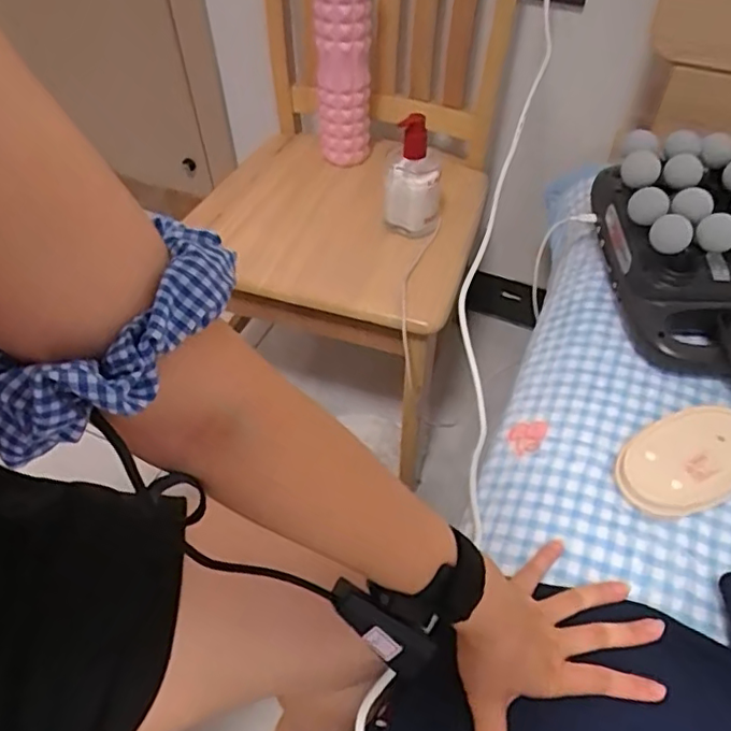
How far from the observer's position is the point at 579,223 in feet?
2.442

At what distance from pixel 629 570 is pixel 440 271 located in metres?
0.720

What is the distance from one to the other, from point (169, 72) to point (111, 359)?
3.786ft

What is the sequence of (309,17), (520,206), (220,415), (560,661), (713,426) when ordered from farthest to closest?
(520,206)
(309,17)
(713,426)
(560,661)
(220,415)

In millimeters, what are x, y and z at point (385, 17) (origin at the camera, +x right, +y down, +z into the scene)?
(31, -535, 960)

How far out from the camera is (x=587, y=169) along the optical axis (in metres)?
0.822

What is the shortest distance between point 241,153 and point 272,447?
111.7cm

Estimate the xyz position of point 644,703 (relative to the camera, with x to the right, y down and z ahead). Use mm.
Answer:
(189, 228, 422)

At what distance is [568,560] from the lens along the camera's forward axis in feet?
1.615

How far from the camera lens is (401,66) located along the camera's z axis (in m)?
0.985

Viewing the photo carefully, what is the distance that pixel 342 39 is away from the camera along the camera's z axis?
80.4 cm

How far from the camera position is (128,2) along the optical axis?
3.750ft

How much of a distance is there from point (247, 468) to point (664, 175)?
0.546 m

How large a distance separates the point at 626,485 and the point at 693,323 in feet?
0.616

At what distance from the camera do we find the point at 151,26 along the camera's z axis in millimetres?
1160

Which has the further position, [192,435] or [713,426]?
[713,426]

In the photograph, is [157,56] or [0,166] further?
[157,56]

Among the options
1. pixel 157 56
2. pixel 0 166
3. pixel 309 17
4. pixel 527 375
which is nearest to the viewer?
pixel 0 166

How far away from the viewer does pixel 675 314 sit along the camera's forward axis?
0.594 m

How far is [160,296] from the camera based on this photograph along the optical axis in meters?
0.265

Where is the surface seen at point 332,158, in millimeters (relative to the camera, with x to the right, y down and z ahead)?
(-50, -313, 945)

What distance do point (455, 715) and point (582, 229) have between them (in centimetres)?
54.9

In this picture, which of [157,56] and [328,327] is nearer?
[328,327]
